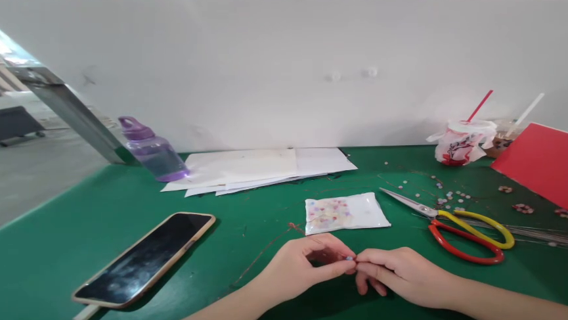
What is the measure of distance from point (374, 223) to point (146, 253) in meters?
0.34

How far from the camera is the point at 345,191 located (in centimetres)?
40.2

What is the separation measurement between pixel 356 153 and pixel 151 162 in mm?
483

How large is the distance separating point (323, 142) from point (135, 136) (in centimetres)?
41.4

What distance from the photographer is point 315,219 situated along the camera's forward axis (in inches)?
13.59

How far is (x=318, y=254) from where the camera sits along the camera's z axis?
0.829 feet

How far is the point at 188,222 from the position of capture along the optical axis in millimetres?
390

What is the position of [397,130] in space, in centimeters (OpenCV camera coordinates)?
(32.4, -11.4, 53.7)

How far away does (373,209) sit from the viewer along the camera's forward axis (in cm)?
33.9

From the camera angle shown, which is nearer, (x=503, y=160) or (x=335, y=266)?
(x=335, y=266)

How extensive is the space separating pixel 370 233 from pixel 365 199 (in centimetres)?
9.3

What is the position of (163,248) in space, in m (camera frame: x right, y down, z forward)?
(-0.168, 0.174, 0.345)

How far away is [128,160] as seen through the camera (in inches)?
27.17

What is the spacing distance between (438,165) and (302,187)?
356mm

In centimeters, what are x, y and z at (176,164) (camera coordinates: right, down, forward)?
(-23.1, 1.8, 55.6)

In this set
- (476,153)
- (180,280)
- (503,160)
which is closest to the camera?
(180,280)

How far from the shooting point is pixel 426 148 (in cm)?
53.9

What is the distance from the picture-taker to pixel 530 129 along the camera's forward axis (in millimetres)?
322

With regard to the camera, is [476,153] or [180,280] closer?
[180,280]

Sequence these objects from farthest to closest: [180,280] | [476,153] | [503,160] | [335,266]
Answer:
1. [476,153]
2. [503,160]
3. [180,280]
4. [335,266]

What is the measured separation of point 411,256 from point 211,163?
537mm

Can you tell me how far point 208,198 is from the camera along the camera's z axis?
0.47 meters
